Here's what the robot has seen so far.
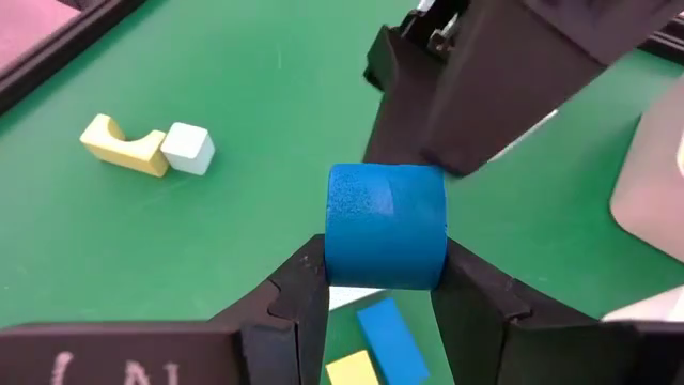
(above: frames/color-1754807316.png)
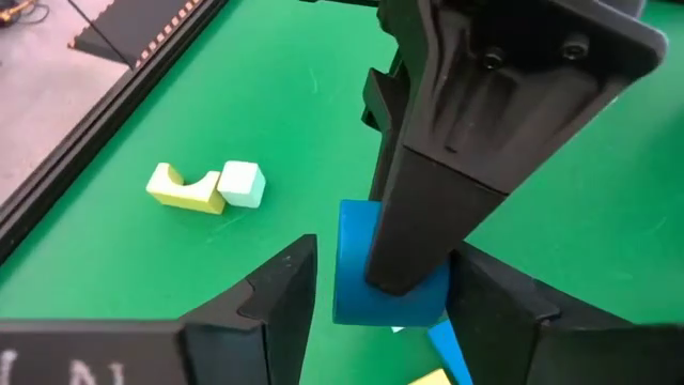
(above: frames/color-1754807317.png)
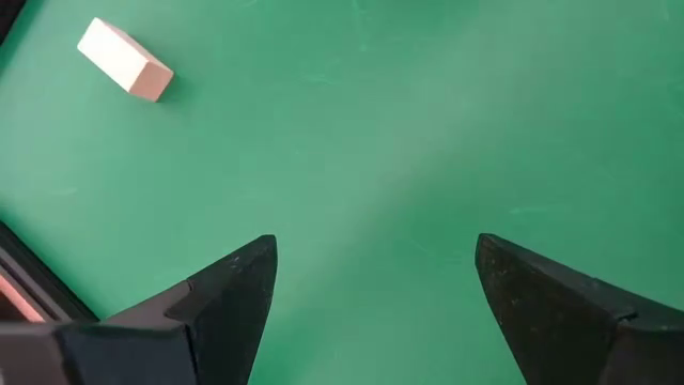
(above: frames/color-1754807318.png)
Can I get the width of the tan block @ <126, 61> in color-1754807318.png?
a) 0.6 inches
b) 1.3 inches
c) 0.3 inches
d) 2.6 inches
b) 1.3 inches
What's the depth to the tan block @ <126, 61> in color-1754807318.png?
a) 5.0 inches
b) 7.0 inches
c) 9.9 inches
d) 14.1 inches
c) 9.9 inches
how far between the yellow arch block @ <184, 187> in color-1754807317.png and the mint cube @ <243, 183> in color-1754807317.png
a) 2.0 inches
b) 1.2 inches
a) 2.0 inches
